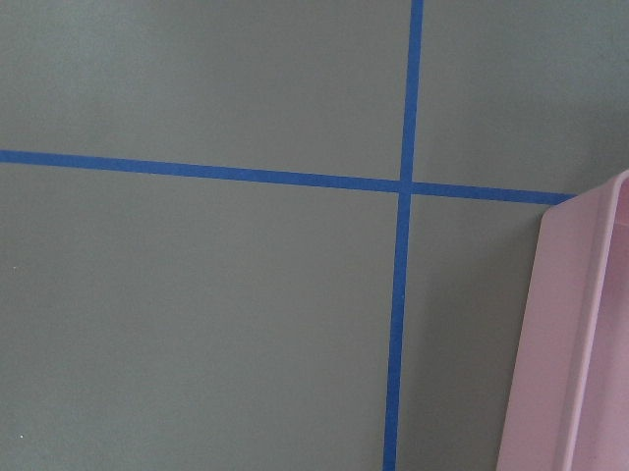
- What's the distance from my viewpoint to the point at (148, 67) in inches?
- Looks like 14.5 inches.
- distance from camera to the point at (572, 76) in inches?
- 14.7 inches, roughly.
- Tell me the distance from the viewpoint to the point at (339, 218). Use inches.
- I'd estimate 14.3 inches.
